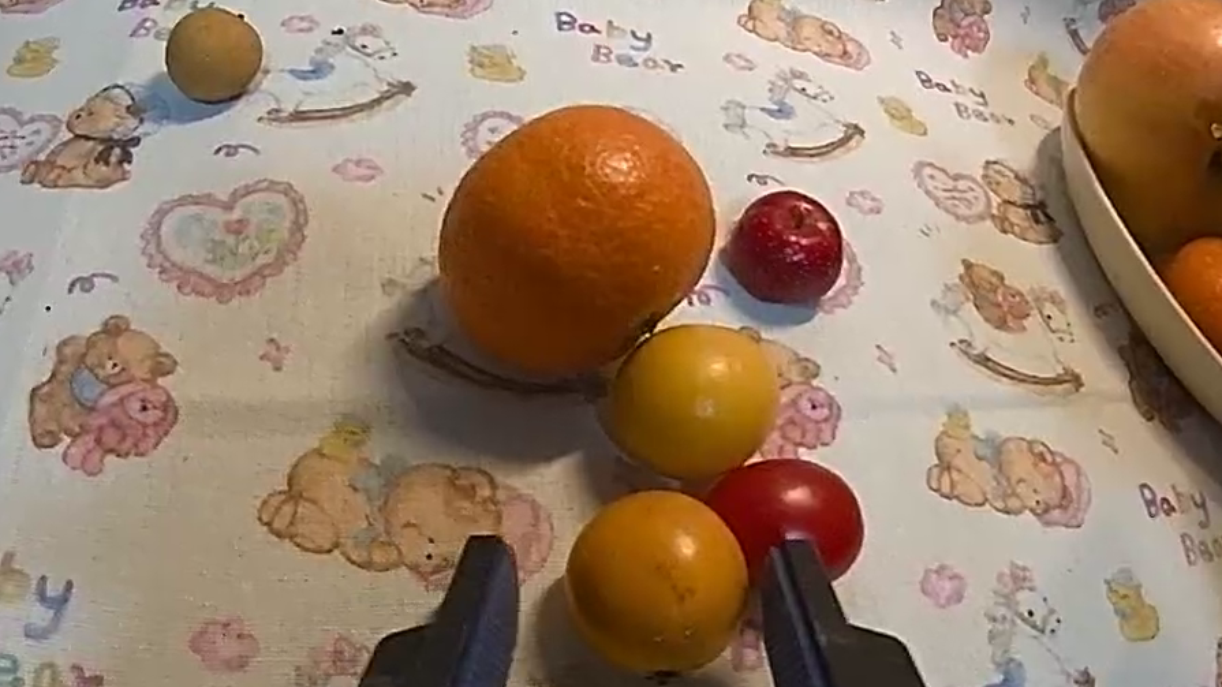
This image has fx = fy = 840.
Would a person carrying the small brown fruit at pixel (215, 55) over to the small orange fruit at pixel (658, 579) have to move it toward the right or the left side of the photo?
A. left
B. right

B

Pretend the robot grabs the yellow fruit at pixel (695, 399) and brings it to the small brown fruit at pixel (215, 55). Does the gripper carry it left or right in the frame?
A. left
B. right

A

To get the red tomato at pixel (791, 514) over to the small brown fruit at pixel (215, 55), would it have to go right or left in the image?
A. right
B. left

B

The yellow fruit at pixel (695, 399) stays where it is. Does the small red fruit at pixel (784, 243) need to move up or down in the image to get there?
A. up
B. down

B

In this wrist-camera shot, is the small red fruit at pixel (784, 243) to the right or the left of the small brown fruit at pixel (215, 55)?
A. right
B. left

A

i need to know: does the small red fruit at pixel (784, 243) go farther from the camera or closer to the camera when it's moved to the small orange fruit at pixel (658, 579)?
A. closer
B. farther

A

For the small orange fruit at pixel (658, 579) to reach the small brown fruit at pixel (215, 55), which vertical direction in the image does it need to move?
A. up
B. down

A

